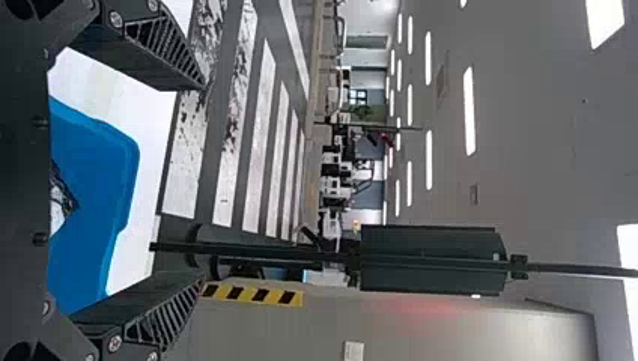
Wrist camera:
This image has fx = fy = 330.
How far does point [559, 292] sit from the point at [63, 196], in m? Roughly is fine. I get 3.1 m.
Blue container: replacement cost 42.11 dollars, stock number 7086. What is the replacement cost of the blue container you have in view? The blue container's replacement cost is 42.11 dollars.
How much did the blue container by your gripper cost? I can't tell its price from the photo.
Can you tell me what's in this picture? It is a sideways view of a large indoor room with rows of ceiling lights and black and white stripes, with a blue container on a white surface near my black gripper fingers.
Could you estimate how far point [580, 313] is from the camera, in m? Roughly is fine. The camera is 2.1 m from point [580, 313].
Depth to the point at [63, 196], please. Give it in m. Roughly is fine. Approximately 0.4 m.
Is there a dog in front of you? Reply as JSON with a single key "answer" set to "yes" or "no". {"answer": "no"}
